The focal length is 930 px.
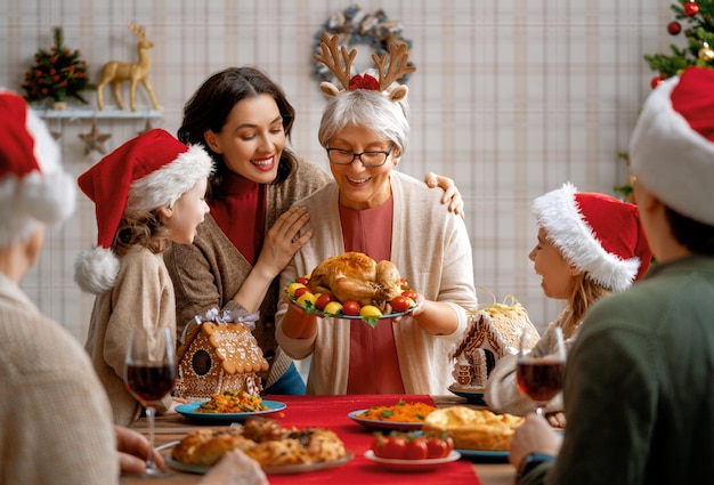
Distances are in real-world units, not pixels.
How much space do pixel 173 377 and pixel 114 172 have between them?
3.54 ft

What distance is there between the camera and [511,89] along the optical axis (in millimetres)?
5871

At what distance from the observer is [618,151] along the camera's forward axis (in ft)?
19.3

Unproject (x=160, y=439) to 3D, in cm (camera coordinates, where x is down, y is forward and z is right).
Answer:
(44, 208, -44)

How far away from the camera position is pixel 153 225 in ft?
8.71

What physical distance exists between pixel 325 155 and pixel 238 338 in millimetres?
3328

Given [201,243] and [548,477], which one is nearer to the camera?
[548,477]

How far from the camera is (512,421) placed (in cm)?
191

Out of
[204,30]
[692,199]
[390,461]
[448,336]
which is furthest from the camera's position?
[204,30]

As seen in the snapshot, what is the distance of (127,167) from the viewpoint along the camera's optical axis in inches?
104

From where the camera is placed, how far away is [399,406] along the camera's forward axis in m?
2.16

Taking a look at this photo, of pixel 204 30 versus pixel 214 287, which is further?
pixel 204 30

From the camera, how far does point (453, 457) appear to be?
1.74m

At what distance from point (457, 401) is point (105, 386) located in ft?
3.13

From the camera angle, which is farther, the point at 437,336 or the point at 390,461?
the point at 437,336

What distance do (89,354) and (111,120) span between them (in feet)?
12.0

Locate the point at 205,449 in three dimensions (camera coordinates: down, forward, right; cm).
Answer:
(38, 171, -28)

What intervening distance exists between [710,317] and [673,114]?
31 cm

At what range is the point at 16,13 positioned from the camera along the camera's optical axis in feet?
19.1

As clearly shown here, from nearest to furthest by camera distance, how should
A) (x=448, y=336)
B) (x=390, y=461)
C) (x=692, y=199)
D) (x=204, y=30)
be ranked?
1. (x=692, y=199)
2. (x=390, y=461)
3. (x=448, y=336)
4. (x=204, y=30)

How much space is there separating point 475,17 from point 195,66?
5.83 ft

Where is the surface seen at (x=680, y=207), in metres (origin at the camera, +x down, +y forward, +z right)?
(-0.05, 1.32, 0.46)

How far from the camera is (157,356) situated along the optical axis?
1728 mm
